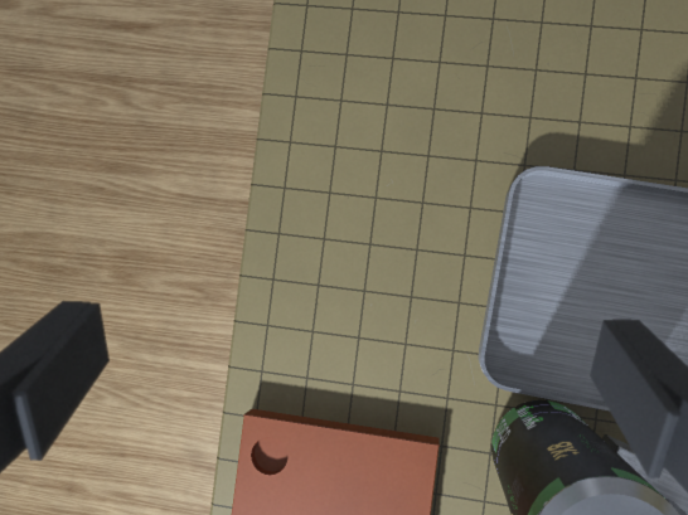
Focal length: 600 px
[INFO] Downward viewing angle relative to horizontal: 81 deg
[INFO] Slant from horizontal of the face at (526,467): 90 deg
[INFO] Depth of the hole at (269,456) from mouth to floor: 0.6 cm
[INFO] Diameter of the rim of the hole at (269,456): 2.1 cm
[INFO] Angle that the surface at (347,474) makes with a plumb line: 90 deg
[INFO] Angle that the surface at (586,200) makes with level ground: 0 deg
